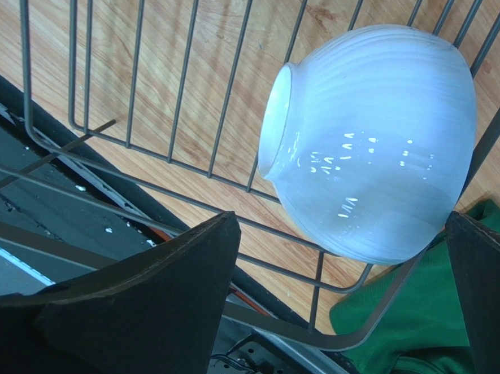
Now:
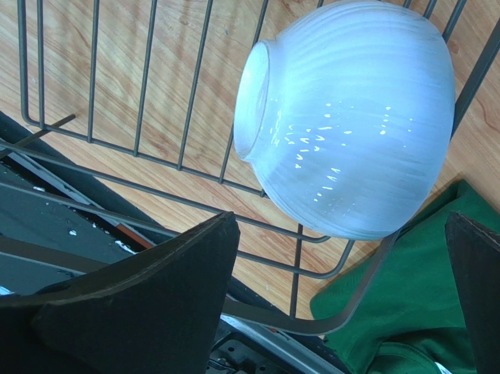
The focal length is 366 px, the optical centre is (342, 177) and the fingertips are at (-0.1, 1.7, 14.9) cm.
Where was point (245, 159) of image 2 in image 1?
[266, 177]
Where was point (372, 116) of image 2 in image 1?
[391, 149]
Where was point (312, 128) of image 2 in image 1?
[330, 157]
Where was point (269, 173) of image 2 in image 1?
[287, 196]
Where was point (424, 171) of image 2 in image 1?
[439, 206]
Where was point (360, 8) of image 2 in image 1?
[386, 37]
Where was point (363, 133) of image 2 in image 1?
[381, 166]
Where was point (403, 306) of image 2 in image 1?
[422, 322]
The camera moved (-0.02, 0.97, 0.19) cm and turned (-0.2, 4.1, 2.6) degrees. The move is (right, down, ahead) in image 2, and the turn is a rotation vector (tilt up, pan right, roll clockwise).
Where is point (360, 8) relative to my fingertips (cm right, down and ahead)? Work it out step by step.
Same point in image 1: (386, 37)
Lens distortion: small
Without the rotation = (386, 37) rotated by (0.2, -4.1, -2.6) degrees = (353, 35)
Shift in y = 35 - 8 = 27 px
Pixels from centre = 35 - 177 = -142 px
Depth = (focal length * move down - pixels from centre * move ahead) / shift = (366 * 0.97 - (-142) * 0.19) / 27 = (355.02 - (-26.98)) / 27 = 382 / 27 = 14.1 cm
Right of the camera = (x - centre x) * depth / focal length = (360 - 342) * 14.1 / 366 = 0.7 cm
Down from the camera = (y - centre y) * depth / focal length = (8 - 177) * 14.1 / 366 = -6.5 cm
Offset = (right, down, depth) - fingertips = (0.7, -6.5, 14.1) - (-0.1, 1.7, 14.9) = (0.8, -8.2, -0.8) cm
Is that point where the fingertips would close? no
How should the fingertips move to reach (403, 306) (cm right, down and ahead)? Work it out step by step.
Same point in image 1: (422, 322)
Lens distortion: small
Without the rotation = (422, 322) rotated by (0.2, -4.1, -2.6) degrees = (401, 315)
Shift in y = 315 - 306 = 9 px, too small to triangulate
Depth by eye ≈ 31.2 cm
Right of the camera = (x - centre x) * depth / focal length = (403 - 342) * 31.2 / 366 = 5.2 cm
Down from the camera = (y - centre y) * depth / focal length = (306 - 177) * 31.2 / 366 = 11.0 cm
Offset = (right, down, depth) - fingertips = (5.2, 11.0, 31.2) - (-0.1, 1.7, 14.9) = (5.3, 9.3, 16.3) cm
Is that point where the fingertips would close? no
